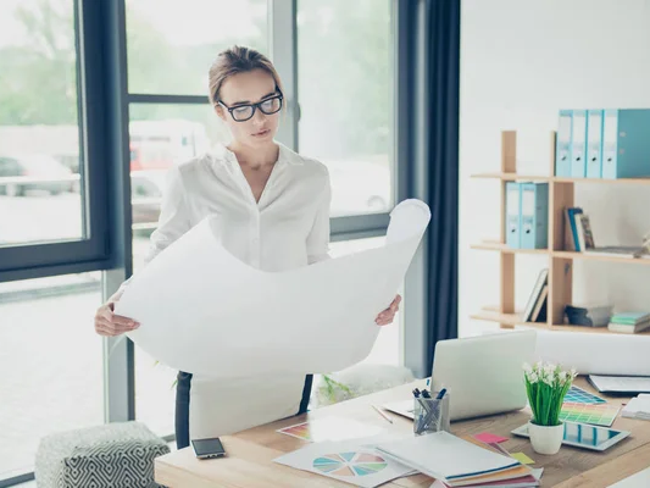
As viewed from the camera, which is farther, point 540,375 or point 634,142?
point 634,142

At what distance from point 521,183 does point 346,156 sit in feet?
3.49

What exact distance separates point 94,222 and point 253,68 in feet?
5.43

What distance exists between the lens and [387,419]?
243cm

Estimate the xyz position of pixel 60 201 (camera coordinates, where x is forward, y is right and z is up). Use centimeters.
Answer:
(385, -105, 17)

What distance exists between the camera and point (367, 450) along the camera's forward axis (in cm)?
215

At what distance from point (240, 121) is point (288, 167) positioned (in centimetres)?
21

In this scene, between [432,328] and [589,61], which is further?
[432,328]

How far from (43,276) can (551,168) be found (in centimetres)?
214

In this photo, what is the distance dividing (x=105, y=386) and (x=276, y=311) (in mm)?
2141

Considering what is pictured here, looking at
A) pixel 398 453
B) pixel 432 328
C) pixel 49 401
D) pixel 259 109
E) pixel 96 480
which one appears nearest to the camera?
pixel 398 453

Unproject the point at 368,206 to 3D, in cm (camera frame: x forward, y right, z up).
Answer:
(512, 23, 20)

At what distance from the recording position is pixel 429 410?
89.1 inches

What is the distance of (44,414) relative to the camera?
3.95m

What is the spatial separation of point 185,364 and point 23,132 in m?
1.77

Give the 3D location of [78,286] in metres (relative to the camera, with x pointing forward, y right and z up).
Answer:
(3.96, -1.00, -0.17)

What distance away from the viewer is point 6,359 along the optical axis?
3807mm

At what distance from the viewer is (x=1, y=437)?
12.5ft

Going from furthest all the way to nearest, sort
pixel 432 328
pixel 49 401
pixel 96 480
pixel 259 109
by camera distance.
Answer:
pixel 432 328 > pixel 49 401 > pixel 96 480 > pixel 259 109

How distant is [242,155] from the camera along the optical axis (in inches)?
102

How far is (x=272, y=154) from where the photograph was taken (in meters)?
2.63

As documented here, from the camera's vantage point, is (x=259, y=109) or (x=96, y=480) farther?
(x=96, y=480)

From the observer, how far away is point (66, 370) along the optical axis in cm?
399
